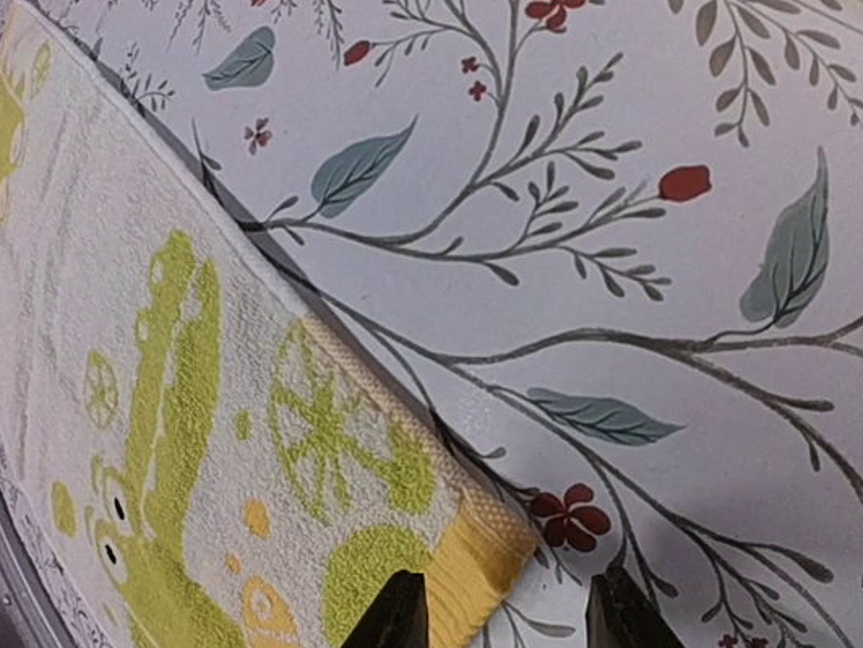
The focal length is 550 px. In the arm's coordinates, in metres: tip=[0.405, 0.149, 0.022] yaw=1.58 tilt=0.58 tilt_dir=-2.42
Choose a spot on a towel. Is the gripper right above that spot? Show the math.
Towel: at (229, 484)
Going straight down, the gripper lands at: (532, 564)
Error right in the image ≈ -0.097 m
Error up in the image ≈ 0.001 m
Image right, in the arm's axes = (cos(yaw), sin(yaw)) = (cos(1.58), sin(1.58)) = (-0.009, 1.000)
Image up, in the arm's axes = (-sin(yaw), cos(yaw)) = (-1.000, -0.009)
Move = error right * image right + error up * image up = -0.097 * (-0.009, 1.000) + 0.001 * (-1.000, -0.009) = (0.000, -0.097) m
Goal = tip + move = (0.405, 0.149) + (0.000, -0.097) = (0.405, 0.052) m
Length of the move = sqrt(0.000^2 + (-0.097)^2) = 0.097 m
Lined up (within 0.02 m)? 0.097 >= 0.02, so no
